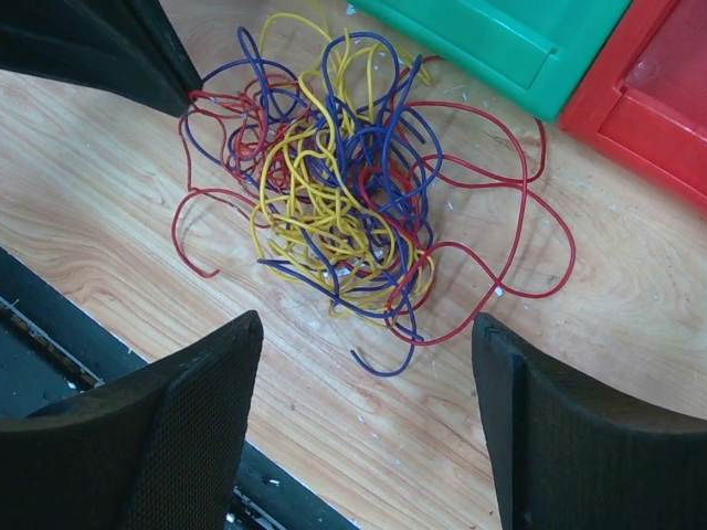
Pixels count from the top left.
### Give me the depth of the surface at (275, 35). Report lengths in mm.
260

### Quick one: depth of the surface at (371, 283), in mm?
237

### Distance between the surface at (615, 335) and the surface at (282, 186) please
Report lengths in mm.
175

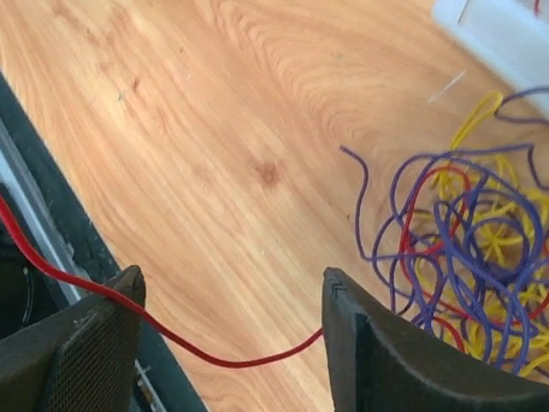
### Give me the depth of the surface at (118, 281). Report lengths in mm.
127

### Quick one: depth of the surface at (129, 222), in mm?
340

### Distance between the surface at (118, 281) and the surface at (526, 158) please
Report lengths in mm.
193

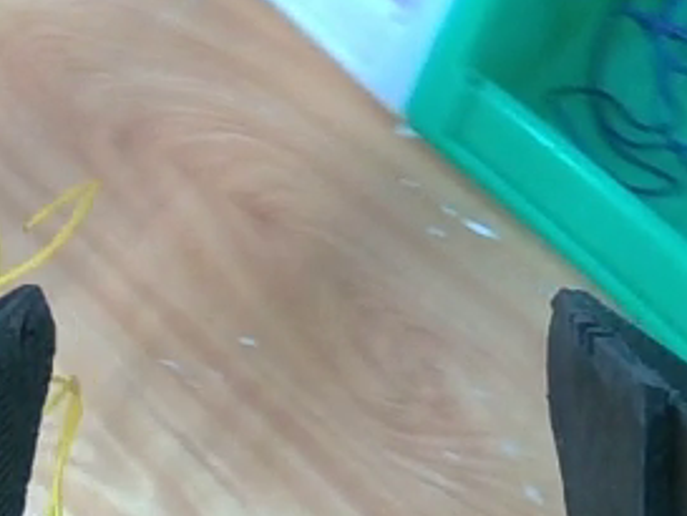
### Give me the depth of the green bin at (549, 84). Report lengths in mm.
334

### Quick one: depth of the surface at (653, 419), in mm?
101

### Distance between the green bin at (549, 84) and the surface at (174, 1) please
Report lengths in mm.
134

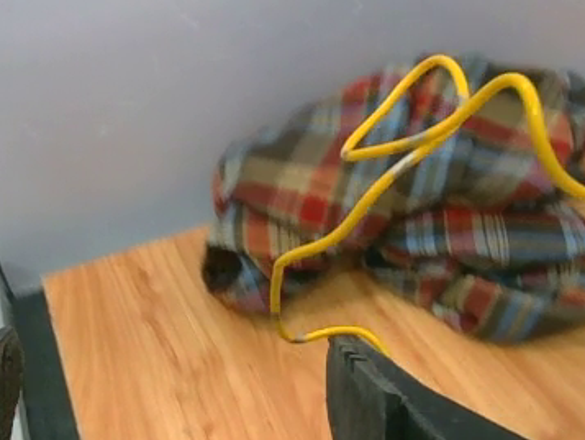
### Give me the depth of the surface at (495, 311). Report lengths in mm.
521

### Quick one: depth of the surface at (395, 371), in mm?
118

### Distance between the surface at (217, 376) and the surface at (577, 87) please
Report lengths in mm.
435

